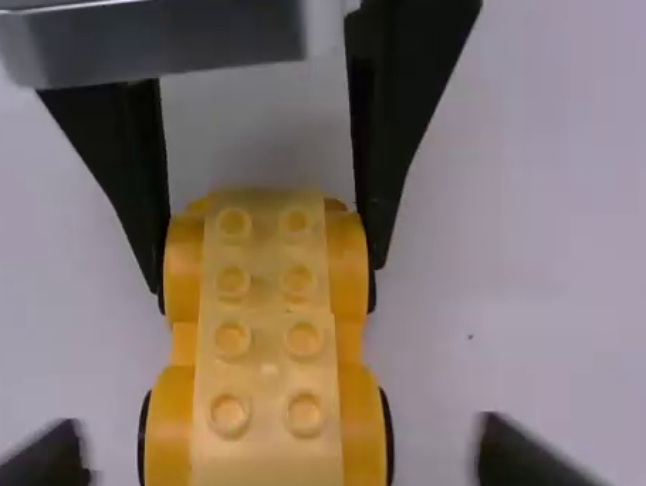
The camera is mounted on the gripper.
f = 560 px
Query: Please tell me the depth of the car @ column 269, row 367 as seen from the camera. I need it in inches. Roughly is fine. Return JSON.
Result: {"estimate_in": 5}
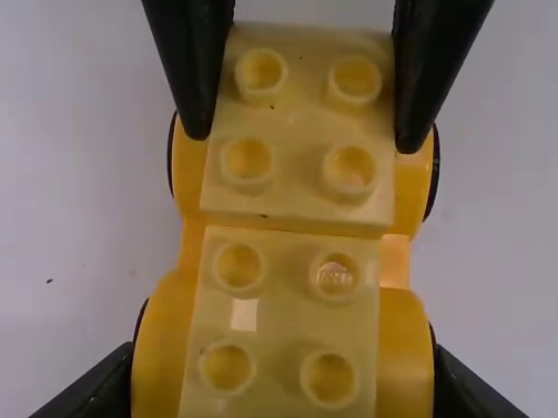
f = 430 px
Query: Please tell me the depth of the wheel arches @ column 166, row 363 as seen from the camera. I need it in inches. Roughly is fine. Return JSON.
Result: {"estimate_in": 3}
